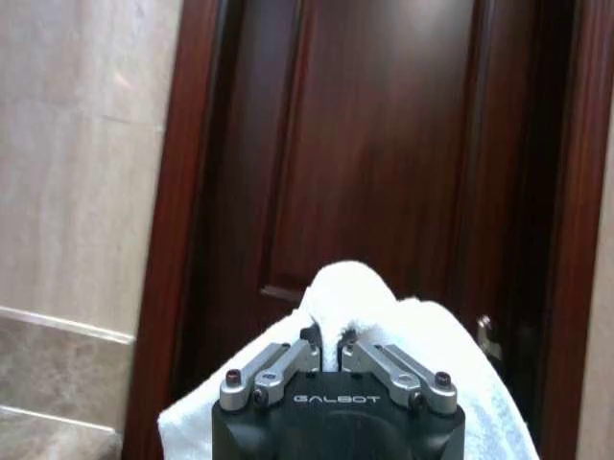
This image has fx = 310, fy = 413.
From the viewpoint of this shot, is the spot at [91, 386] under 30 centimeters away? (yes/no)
no

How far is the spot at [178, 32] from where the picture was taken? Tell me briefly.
57 centimeters from the camera.

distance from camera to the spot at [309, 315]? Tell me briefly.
I'd say 20 centimeters.

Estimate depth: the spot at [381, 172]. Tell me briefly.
It's about 69 centimeters away.

